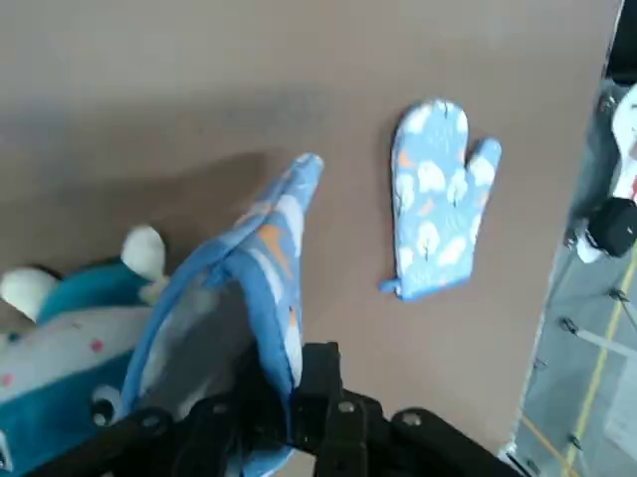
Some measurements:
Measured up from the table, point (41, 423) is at 0.188 m.
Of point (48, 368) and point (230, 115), point (48, 368) is higher.
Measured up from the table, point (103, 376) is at 0.180 m.
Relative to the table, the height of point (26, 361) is 0.162 m.
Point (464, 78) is 0.000 m above the table.
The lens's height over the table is 0.384 m.
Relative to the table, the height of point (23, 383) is 0.172 m.
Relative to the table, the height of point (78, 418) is 0.190 m.
